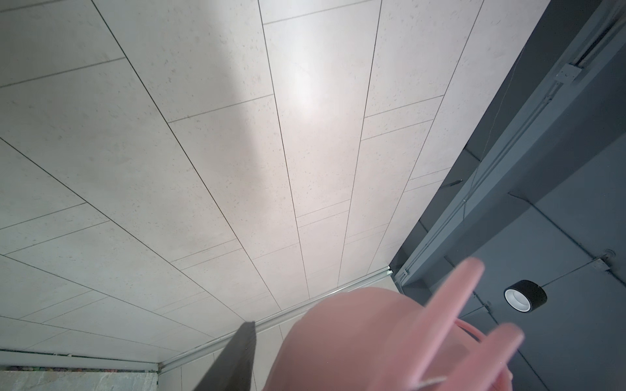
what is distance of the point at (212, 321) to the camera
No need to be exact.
70cm

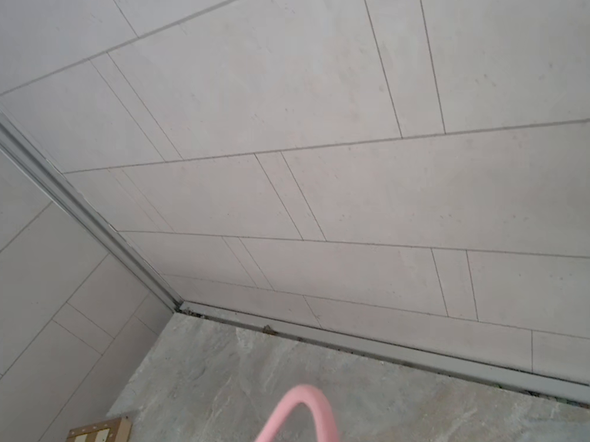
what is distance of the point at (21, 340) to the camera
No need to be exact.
71cm

